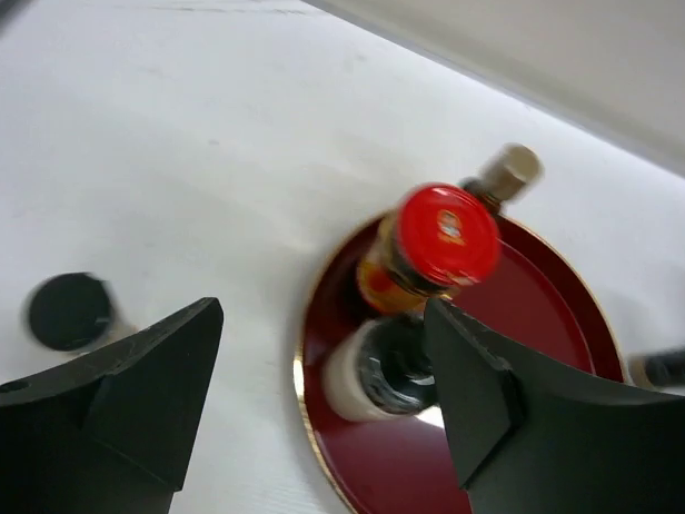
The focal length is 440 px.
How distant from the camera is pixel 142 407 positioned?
0.093 metres

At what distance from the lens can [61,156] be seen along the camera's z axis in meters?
0.350

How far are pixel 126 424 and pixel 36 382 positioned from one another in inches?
0.73

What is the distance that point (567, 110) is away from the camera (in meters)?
0.565

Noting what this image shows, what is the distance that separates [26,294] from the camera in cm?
30.5

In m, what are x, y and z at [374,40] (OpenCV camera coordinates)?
(0.037, -0.251, 0.503)

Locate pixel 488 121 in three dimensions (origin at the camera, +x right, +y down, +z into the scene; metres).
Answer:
(0.169, -0.156, 0.504)

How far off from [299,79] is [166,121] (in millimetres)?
144

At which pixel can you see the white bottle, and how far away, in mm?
[354, 376], 259 mm

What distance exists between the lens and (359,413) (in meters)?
0.287

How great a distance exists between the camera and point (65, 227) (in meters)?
0.330

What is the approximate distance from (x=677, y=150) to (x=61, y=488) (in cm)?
72.6

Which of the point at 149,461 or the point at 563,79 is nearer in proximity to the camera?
the point at 149,461

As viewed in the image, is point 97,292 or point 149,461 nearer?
point 149,461

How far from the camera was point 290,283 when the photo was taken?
365 millimetres

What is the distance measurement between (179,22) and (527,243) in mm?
414

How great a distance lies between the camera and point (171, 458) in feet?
0.354

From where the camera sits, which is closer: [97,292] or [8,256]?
[97,292]
